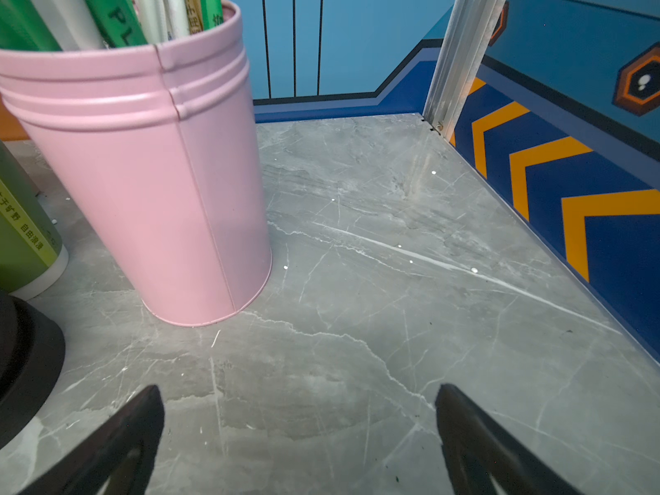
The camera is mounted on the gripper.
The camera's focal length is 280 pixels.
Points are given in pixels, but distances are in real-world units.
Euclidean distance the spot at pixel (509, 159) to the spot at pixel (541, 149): 43 mm
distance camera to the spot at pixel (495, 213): 292 mm
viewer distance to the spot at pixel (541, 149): 334 mm
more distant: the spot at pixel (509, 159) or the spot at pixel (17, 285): The spot at pixel (509, 159)
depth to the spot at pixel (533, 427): 172 mm
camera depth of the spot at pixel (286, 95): 407 mm
